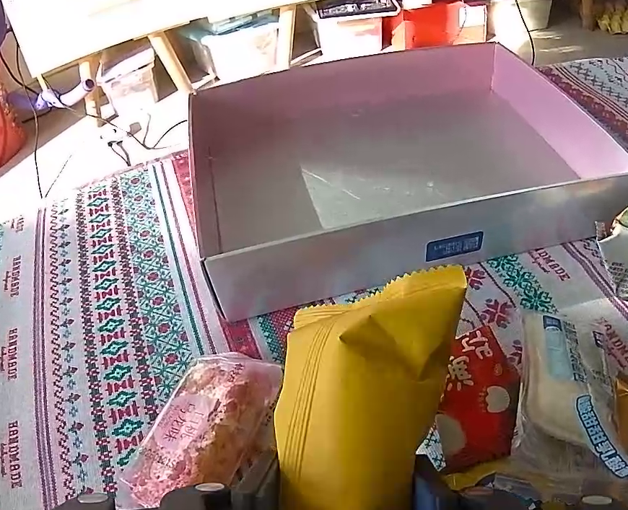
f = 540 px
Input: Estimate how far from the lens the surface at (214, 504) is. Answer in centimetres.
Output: The camera is 9.6 cm from the surface at (214, 504).
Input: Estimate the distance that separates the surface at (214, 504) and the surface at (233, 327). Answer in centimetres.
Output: approx 18.1 cm
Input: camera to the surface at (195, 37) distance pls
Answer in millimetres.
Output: 1118 mm or so.
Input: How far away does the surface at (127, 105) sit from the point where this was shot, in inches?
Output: Maybe 45.3 in.
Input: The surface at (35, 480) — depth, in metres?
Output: About 0.222 m.
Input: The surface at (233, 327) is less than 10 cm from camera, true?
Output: no
